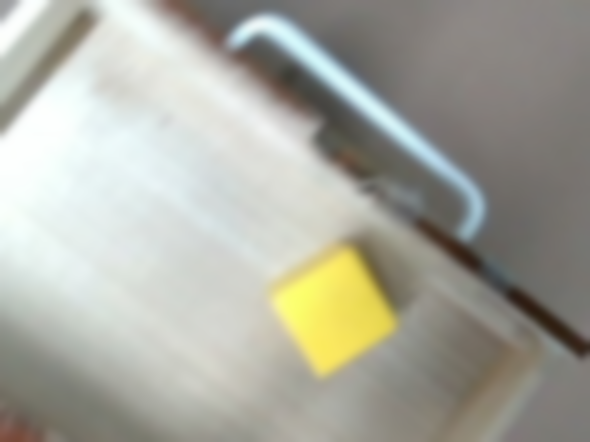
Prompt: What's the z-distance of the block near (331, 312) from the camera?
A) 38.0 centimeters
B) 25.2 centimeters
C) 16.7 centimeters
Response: A

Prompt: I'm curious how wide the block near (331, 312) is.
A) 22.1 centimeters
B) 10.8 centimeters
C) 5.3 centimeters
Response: C

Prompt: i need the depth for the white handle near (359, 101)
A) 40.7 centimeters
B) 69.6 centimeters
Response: A

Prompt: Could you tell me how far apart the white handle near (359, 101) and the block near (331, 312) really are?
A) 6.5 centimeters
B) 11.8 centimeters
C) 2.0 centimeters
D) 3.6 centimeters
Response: B

